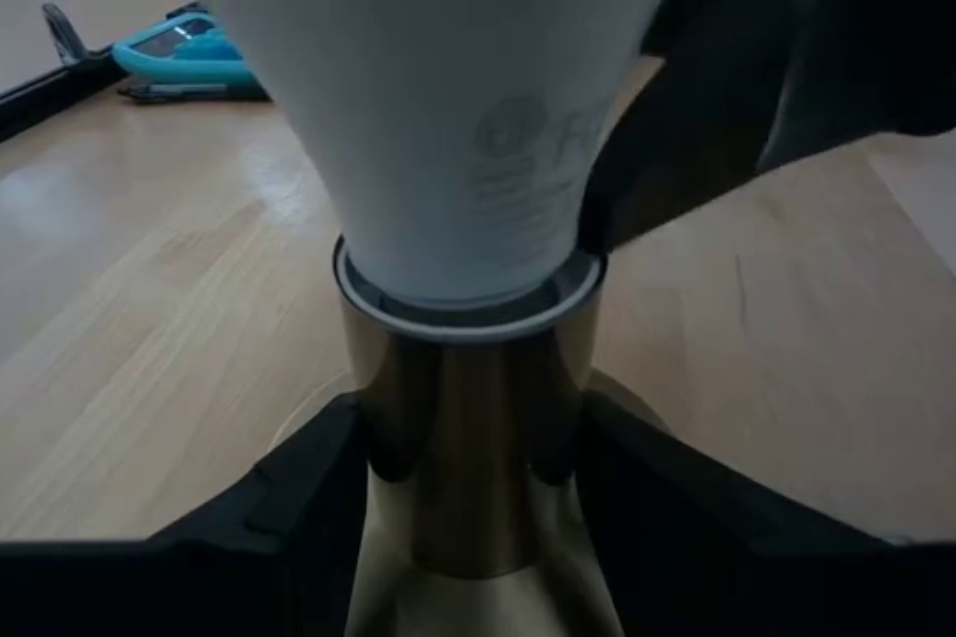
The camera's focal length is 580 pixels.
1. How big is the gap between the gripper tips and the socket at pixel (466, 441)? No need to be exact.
1 in.
